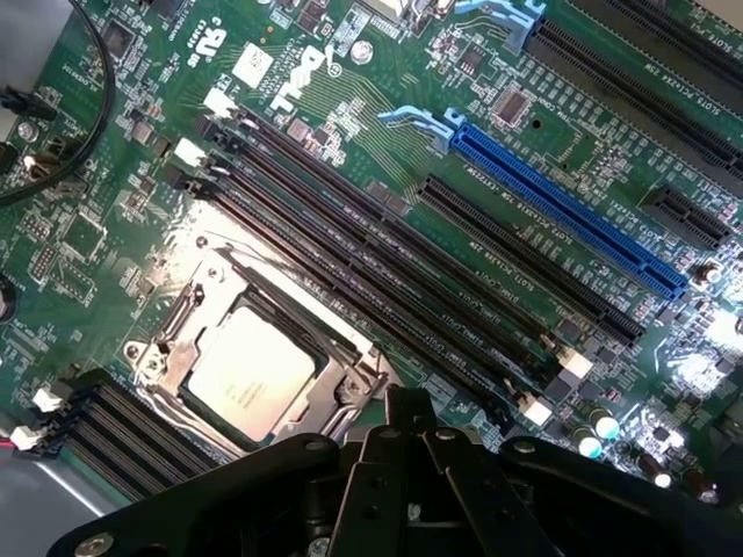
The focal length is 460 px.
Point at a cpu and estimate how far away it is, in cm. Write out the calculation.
Pixel: (250, 371)
Opposite edges: (213, 344), (289, 404)
Span in the image = √((289 - 213)² + (404 - 344)²) = 97 px
Physical span ≈ 3.8 cm
Depth = focal length × physical span / span in the image = 460 × 3.8 / 97 = 18.0 cm
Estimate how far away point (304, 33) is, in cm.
16.6
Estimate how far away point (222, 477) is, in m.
0.091
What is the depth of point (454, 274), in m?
0.161
